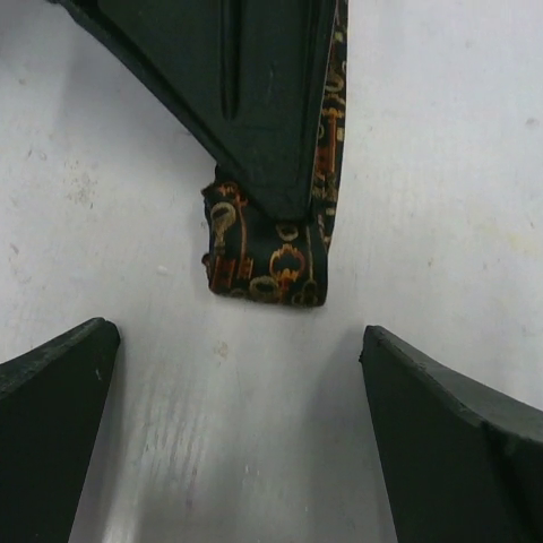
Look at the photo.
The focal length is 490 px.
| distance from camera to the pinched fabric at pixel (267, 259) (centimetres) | 14.2 |
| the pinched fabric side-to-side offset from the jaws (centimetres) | right: 0.9 |
